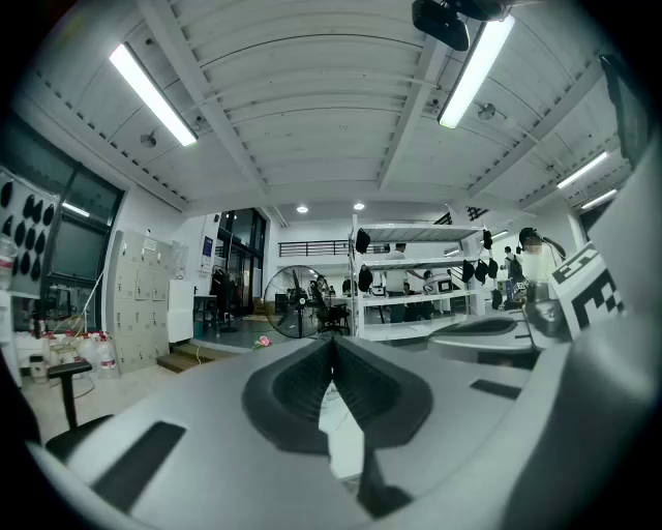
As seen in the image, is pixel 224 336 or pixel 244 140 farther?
pixel 224 336

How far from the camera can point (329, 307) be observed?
1763 mm

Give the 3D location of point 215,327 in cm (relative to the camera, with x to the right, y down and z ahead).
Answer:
(-259.5, 150.4, 291.9)

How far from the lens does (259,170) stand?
2.023 metres

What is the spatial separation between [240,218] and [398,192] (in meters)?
5.211

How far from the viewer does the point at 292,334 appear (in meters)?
1.532

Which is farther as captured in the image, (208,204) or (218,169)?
(208,204)

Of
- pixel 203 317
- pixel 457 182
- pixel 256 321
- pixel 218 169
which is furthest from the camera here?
pixel 256 321

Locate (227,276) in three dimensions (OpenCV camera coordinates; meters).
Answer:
(-2.628, 0.396, 3.552)

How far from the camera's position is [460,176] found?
6.735 feet

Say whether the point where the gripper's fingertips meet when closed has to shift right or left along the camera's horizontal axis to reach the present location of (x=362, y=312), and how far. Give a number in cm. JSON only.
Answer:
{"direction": "right", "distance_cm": 31.6}

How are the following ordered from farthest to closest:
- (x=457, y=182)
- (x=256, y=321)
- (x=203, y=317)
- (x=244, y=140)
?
(x=256, y=321)
(x=203, y=317)
(x=457, y=182)
(x=244, y=140)

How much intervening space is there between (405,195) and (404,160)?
2.037ft

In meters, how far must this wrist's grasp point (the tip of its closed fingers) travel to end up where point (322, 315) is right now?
1.687

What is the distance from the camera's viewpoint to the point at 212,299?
9.868 ft

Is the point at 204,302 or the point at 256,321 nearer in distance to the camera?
the point at 204,302

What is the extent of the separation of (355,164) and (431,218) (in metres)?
5.361

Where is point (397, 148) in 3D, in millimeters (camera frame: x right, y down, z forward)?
(803, -1346, 1537)

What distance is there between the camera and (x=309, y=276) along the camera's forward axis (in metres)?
1.760

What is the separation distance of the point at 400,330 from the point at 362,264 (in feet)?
2.963

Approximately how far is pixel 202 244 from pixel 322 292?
3.185 meters

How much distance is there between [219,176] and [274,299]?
2.145m

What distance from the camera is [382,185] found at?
226.8 cm

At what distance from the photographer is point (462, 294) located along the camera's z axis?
1.514 metres

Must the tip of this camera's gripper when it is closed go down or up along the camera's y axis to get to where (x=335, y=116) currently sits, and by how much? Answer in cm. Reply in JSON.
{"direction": "up", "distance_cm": 159.9}

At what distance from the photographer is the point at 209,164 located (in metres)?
1.701

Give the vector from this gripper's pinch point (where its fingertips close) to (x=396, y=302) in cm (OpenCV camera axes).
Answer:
(69.0, 38.2, 142.9)
